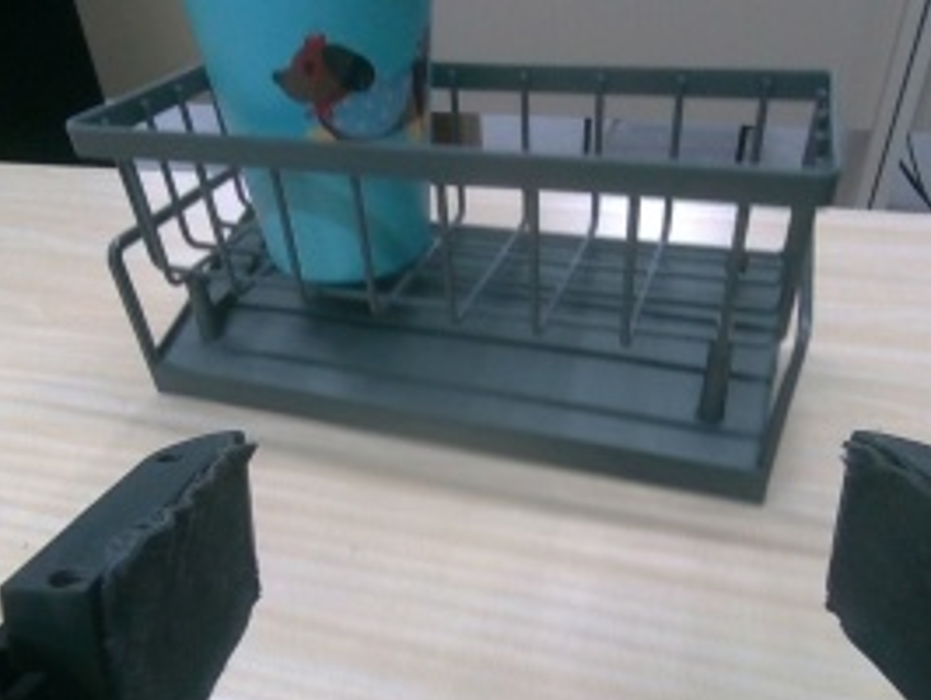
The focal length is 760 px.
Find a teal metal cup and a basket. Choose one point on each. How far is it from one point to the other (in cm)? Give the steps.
Teal metal cup: pixel (316, 61), depth ≈ 21.4 cm
Basket: pixel (582, 341), depth ≈ 26.6 cm
Difference across the image ≈ 11.1 cm
Depth difference = 26.6 − 21.4 = 5.2 cm
Distance = √(difference across the image² + depth difference²) = √(11.1² + 5.2²) = 12.3 cm
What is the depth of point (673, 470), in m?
0.239
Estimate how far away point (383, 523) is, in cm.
24.0
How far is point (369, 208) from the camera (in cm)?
24.7
